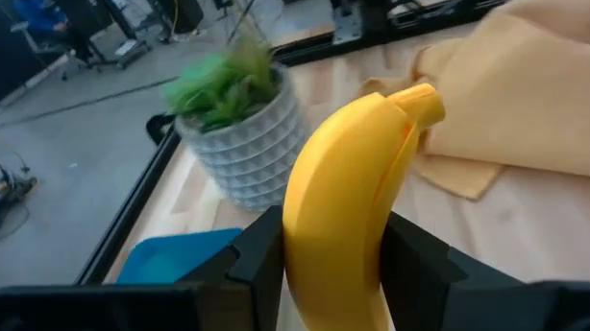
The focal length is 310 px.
(1) At what distance from the camera does the yellow banana at 345,201 appear, in m?
Solution: roughly 0.08 m
(2) depth check: the point at 53,162 vs the point at 117,76, which is farther
Solution: the point at 117,76
(3) What's the z-distance of the point at 44,189 from the camera, in m?
Solution: roughly 2.38 m
(4) Camera-to-point at 315,240 range, in m?
Solution: roughly 0.08 m
(5) which is nearer, the point at 132,199 or the point at 482,206
Solution: the point at 482,206
(6) Find the distance between the point at 38,165 and the camera. Report lengths in m.
Solution: roughly 2.72 m
(7) need distance the point at 132,199 to the yellow banana at 345,201
Report lengths in m.
Solution: roughly 0.45 m
